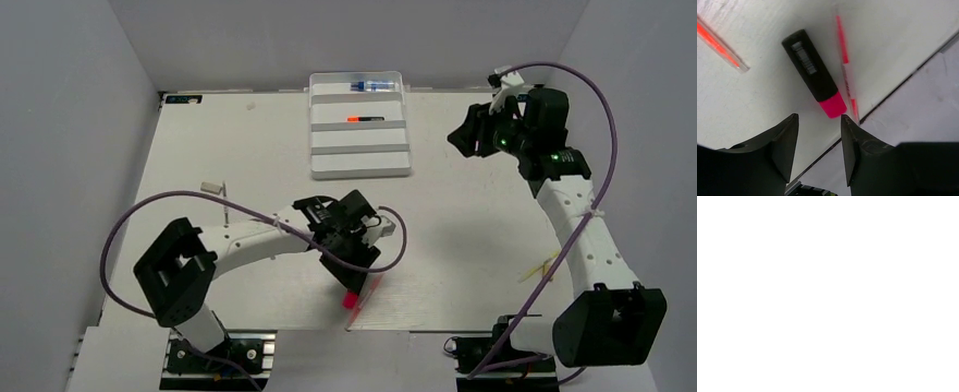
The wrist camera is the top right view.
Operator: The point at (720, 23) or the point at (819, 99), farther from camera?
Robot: The point at (819, 99)
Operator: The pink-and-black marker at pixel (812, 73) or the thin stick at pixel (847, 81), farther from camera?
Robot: The thin stick
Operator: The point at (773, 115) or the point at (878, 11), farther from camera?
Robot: The point at (773, 115)
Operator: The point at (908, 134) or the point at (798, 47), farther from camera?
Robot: The point at (908, 134)
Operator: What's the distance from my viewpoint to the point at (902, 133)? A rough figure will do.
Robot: 272 millimeters
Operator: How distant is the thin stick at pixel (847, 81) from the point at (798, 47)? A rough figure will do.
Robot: 67 millimeters
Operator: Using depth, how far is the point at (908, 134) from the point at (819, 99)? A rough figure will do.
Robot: 194 millimeters
